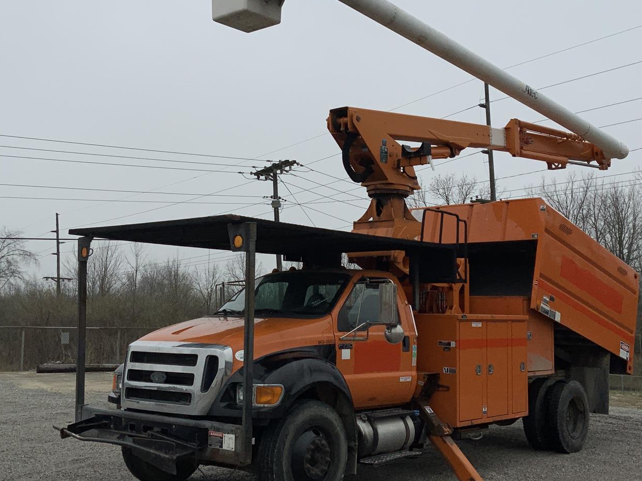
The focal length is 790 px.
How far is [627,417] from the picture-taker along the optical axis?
561 inches

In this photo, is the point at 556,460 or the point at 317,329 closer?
the point at 317,329

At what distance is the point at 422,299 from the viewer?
935 cm

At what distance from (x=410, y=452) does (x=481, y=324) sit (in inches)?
69.2

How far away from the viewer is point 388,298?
28.0ft

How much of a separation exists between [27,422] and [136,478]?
5357 millimetres

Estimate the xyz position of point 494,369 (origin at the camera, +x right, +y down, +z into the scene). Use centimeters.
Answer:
(205, 152, 933)

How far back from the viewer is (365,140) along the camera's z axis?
925cm

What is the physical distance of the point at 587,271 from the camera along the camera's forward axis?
1114 centimetres

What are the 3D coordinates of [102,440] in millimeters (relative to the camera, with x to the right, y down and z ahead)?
(-1960, 1797, 7258)

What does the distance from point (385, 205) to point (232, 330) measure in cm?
304

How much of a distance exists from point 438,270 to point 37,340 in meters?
22.9

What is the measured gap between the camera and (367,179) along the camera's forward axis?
9598 millimetres

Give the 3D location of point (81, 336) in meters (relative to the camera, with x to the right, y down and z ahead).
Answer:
(-2.47, 0.99, 8.32)

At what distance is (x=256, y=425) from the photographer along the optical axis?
22.3 feet

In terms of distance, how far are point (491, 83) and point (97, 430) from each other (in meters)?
6.13

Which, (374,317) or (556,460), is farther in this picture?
(556,460)

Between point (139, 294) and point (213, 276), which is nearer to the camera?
point (139, 294)

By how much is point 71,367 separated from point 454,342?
57.6 feet

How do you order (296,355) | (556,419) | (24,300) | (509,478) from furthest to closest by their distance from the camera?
(24,300) > (556,419) > (509,478) > (296,355)

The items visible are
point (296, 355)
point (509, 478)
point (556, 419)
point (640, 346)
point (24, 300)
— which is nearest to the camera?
point (296, 355)

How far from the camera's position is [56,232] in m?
53.4

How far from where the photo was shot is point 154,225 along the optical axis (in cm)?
745
